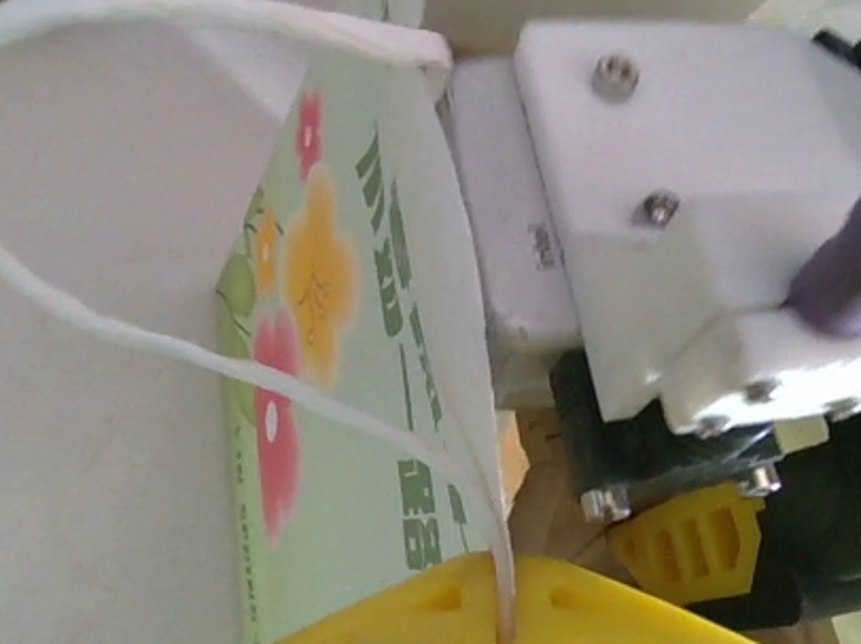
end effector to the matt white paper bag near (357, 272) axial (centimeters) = 6.7
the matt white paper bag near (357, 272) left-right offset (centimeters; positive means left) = 2.7
